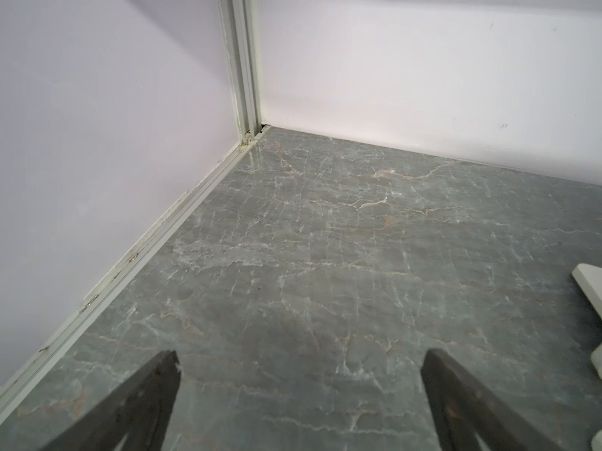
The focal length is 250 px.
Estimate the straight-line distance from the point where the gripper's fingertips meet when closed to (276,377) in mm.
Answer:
105

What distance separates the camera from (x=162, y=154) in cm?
32.0

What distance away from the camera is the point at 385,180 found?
344mm

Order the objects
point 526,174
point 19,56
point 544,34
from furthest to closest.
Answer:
point 526,174, point 544,34, point 19,56

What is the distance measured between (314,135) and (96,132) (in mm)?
294

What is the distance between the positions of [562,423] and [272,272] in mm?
225

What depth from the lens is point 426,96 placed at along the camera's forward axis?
379mm

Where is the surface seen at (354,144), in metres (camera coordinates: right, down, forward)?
(0.086, -0.122, 0.405)

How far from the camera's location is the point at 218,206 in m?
0.307

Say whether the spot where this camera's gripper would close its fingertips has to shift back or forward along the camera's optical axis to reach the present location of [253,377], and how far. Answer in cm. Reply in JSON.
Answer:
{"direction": "forward", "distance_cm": 8.8}

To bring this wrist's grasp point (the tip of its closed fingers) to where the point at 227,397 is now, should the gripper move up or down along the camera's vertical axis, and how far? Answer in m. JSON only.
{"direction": "down", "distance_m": 0.062}

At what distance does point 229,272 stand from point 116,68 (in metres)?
0.223

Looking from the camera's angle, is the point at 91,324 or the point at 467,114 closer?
the point at 91,324

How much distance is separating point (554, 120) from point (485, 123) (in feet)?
0.255

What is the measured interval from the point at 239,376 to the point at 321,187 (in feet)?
0.733

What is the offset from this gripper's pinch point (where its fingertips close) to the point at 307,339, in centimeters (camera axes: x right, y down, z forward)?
(0.8, 3.6, 10.7)

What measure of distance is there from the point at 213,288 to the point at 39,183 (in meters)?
0.168

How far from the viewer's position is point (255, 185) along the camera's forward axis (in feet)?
1.097

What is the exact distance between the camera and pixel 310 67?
40.6 cm

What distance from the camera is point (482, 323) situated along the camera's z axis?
214 mm

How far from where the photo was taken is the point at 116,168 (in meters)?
0.268

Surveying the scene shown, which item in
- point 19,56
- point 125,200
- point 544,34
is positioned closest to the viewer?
point 19,56

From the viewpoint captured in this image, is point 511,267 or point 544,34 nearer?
point 511,267

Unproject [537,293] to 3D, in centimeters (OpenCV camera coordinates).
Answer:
(21.1, 5.7, 23.4)

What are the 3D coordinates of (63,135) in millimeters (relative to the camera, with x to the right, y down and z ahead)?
(-211, -75, 218)

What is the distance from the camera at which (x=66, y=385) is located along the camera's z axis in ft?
0.588

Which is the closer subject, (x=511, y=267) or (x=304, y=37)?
(x=511, y=267)
